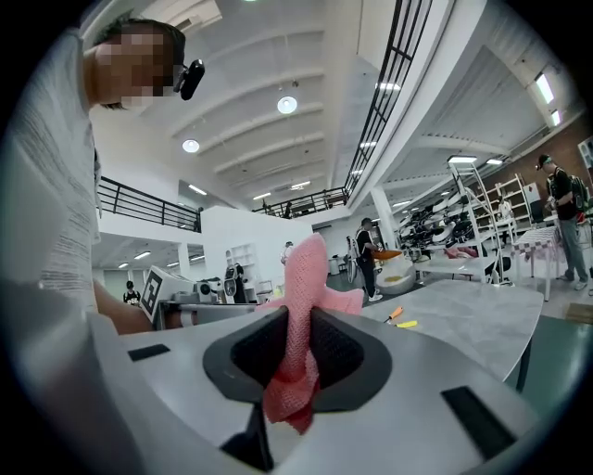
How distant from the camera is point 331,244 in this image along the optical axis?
18.548 ft

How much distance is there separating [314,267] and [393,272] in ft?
10.96

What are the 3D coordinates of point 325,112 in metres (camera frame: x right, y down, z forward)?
(0.896, -4.186, 3.669)

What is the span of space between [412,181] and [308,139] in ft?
13.13

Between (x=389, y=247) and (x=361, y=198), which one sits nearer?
(x=389, y=247)

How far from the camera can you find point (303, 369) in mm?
91

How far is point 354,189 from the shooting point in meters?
4.17

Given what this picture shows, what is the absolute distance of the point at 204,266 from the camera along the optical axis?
4.06 metres

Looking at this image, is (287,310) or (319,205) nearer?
(287,310)

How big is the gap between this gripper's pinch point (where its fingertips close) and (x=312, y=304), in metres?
0.02

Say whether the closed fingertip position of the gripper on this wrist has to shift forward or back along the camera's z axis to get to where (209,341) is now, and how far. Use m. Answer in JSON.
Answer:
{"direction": "back", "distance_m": 0.058}

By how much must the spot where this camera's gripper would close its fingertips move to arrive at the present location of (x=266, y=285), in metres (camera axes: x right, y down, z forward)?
(-0.897, 1.246, 3.661)

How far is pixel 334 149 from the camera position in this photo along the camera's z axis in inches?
179.06

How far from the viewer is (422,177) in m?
3.22

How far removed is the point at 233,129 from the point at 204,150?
1.44 m

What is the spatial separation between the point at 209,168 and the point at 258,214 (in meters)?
3.38

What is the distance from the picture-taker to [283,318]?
0.09 m

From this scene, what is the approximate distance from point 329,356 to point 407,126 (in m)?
2.72

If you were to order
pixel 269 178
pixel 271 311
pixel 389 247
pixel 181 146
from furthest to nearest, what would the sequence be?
pixel 269 178 → pixel 181 146 → pixel 389 247 → pixel 271 311

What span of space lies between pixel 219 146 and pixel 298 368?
6.18 meters

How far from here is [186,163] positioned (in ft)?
13.25

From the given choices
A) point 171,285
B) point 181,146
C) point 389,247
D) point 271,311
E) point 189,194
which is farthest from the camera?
point 189,194

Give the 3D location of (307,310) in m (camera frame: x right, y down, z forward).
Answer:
(0.006, 0.054, 0.099)

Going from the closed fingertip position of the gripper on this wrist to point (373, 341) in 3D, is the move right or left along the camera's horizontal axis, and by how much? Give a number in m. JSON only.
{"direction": "right", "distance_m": 0.042}

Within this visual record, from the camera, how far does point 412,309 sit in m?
0.50

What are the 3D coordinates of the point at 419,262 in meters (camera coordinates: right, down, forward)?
(2.609, 0.499, 2.459)
